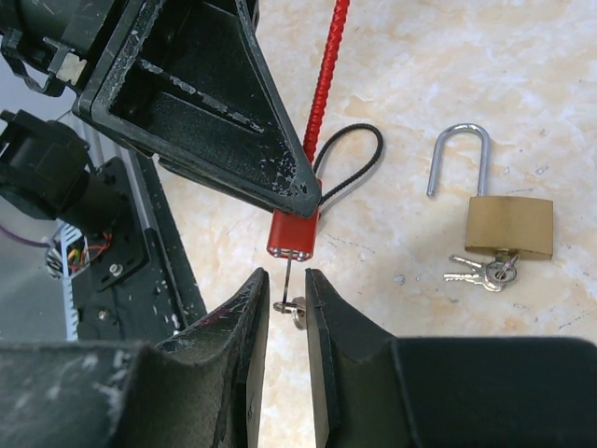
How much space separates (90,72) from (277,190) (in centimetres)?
7.4

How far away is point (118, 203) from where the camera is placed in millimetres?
445

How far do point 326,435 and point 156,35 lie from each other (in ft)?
0.430

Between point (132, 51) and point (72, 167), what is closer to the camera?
point (132, 51)

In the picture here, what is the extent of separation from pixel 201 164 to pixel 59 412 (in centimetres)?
10.6

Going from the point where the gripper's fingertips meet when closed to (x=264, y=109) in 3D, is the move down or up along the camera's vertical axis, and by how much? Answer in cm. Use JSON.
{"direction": "up", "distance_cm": 6.4}

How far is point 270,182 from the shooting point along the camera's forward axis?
0.447ft

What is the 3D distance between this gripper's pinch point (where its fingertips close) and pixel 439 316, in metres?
0.171

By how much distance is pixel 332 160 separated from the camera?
377 millimetres

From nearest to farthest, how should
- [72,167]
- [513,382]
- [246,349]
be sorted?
[513,382]
[246,349]
[72,167]

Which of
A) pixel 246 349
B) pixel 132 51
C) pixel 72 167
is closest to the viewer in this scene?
pixel 246 349

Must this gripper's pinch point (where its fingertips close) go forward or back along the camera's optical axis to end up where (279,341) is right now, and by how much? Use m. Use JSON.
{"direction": "forward", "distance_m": 0.161}

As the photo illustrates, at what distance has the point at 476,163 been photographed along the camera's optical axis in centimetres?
31.7

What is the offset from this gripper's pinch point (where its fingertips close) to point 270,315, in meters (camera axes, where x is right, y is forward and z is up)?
(-0.020, 0.174, -0.057)

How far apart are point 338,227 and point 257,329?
0.242 metres

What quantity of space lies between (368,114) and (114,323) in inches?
13.56

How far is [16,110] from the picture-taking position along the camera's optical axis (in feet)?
1.984

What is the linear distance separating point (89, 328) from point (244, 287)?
1.140 feet

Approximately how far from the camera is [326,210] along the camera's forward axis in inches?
13.87

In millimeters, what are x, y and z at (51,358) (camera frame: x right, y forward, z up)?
(-23, 33, -12)

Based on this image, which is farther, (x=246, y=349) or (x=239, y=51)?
(x=239, y=51)

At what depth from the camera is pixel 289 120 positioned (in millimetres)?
137

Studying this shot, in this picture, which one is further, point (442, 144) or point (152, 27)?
point (442, 144)

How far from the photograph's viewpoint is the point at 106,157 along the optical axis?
53.3cm

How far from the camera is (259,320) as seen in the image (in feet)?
0.360

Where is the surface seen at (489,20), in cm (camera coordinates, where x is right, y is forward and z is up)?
(20.4, 38.6, 22.1)

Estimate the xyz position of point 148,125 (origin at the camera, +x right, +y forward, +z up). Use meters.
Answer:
(-0.054, 0.131, 0.037)
